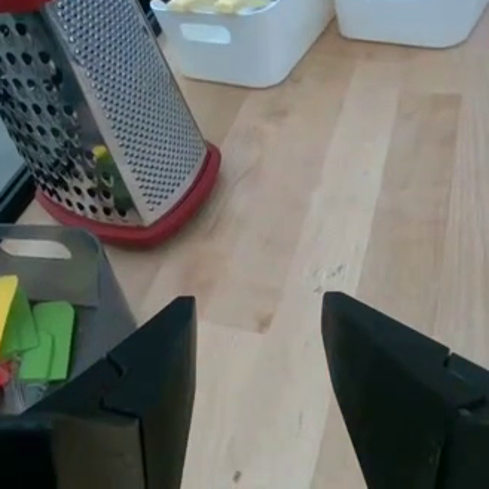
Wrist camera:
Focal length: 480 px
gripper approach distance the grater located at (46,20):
7 inches
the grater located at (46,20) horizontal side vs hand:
left
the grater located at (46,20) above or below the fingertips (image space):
above
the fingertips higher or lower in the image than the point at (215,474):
higher
